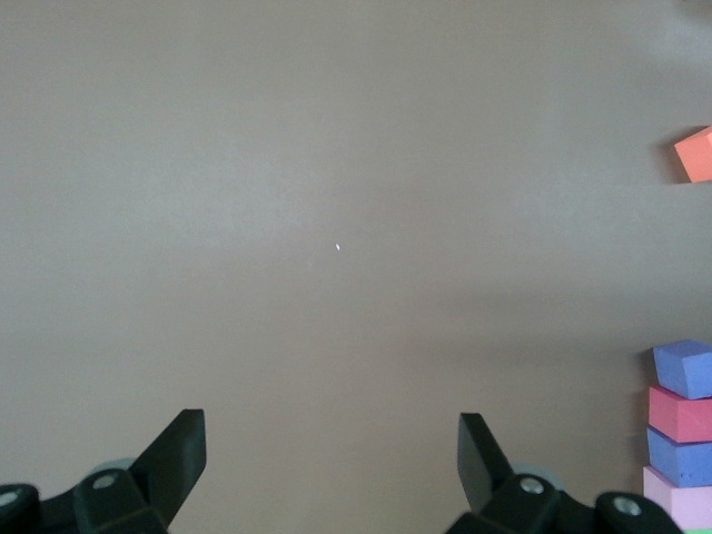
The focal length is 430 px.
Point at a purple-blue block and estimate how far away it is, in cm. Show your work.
Position in the image: (683, 364)
Edges: (682, 342), (682, 395)
Span in pixels = 395 − 342 = 53 px
True span ≈ 7.7 cm
Distance = focal length × true span ÷ span in pixels = 430 × 7.7 ÷ 53 = 62.5 cm
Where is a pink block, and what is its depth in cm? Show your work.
Position in the image: (681, 417)
Edges: (679, 442), (681, 396)
Span in pixels = √((681 − 679)² + (442 − 396)²) = 46 px
True span ≈ 6.5 cm
Distance = focal length × true span ÷ span in pixels = 430 × 6.5 ÷ 46 = 60.8 cm
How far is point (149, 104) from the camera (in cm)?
61.9
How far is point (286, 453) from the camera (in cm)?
65.8
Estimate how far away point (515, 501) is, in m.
0.100
